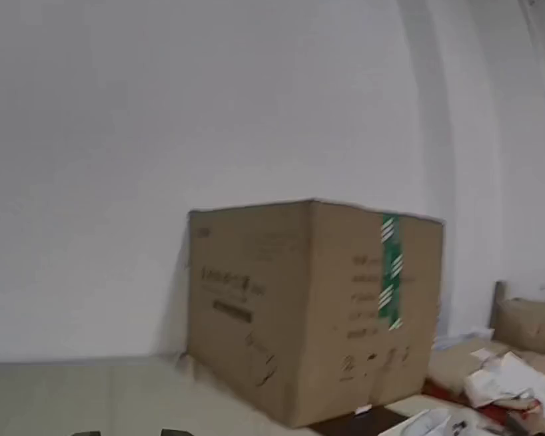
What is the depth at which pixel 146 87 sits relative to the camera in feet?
3.88

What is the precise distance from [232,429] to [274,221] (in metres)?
0.47

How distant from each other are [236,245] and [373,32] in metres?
1.60

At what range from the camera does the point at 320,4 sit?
5.702 ft

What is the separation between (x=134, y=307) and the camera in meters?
1.13

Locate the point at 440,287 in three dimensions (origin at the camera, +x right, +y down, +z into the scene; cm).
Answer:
(50.8, 17.8, 107.0)

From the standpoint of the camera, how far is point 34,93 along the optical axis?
0.96m

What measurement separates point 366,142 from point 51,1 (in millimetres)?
1432

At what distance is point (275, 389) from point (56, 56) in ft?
3.78

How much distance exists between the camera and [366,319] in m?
0.87

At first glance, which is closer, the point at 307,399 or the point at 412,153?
the point at 307,399

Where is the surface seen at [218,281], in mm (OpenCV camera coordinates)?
(-152, 184, 1082)

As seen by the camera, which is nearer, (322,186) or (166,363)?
(166,363)

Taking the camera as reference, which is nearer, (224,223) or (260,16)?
(224,223)

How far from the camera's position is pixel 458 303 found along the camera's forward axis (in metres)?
2.07

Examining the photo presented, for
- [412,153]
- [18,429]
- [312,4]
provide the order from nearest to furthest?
[18,429] < [312,4] < [412,153]

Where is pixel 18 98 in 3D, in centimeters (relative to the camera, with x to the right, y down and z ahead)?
(-72.2, -39.8, 93.1)

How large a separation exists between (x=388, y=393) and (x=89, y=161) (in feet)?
3.58

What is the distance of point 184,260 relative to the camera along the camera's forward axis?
1.24 meters

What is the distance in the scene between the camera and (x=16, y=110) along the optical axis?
0.93 metres

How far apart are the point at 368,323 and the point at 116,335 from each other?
76.2 cm

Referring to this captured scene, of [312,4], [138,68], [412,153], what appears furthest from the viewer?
[412,153]

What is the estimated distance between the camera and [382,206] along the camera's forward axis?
1850mm
